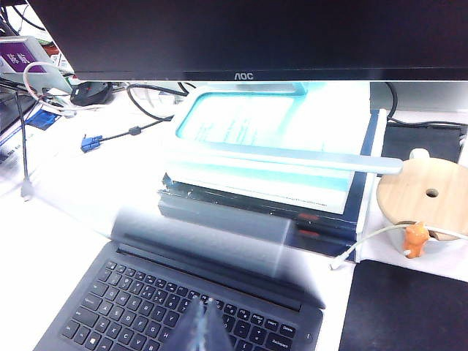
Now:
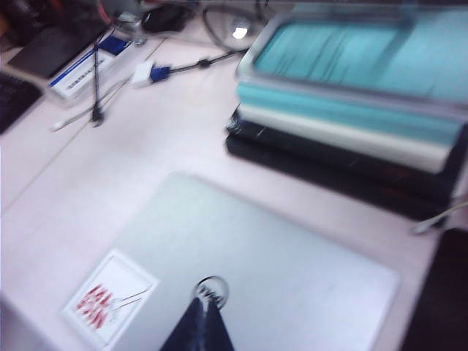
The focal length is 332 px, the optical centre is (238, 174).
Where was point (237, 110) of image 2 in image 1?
[167, 174]
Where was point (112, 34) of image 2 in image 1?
[40, 110]
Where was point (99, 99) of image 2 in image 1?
[29, 173]
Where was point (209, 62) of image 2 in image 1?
[138, 131]
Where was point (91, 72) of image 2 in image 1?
[19, 147]
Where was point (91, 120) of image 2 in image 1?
[22, 194]
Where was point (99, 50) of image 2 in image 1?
[27, 126]
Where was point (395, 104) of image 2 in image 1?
[297, 159]
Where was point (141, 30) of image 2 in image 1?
[70, 104]
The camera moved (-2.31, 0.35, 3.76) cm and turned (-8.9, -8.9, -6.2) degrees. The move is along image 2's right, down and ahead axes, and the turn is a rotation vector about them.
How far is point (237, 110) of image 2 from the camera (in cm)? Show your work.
In image 1: (167, 174)
Lens distortion: small
Corrected for the turn = (167, 174) rotated by (8.9, 8.9, 6.2) degrees = (222, 118)
Shift in x = 222 - 237 = -15 px
Pixels from centre = 222 - 238 = -16 px
Depth = (focal length * move right - pixels from centre * move ahead) / shift = (332 * (-2.31) - (-16) * 3.76) / (-15) = (-766.92 - (-60.16)) / (-15) = -706.76 / (-15) = 47.1 cm
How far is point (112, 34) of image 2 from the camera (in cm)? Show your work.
In image 1: (40, 110)
Lens distortion: small
Corrected for the turn = (40, 110) rotated by (8.9, 8.9, 6.2) degrees = (108, 43)
Shift in y = 43 - 34 = 9 px, too small to triangulate
Estimated depth ≈ 77.6 cm
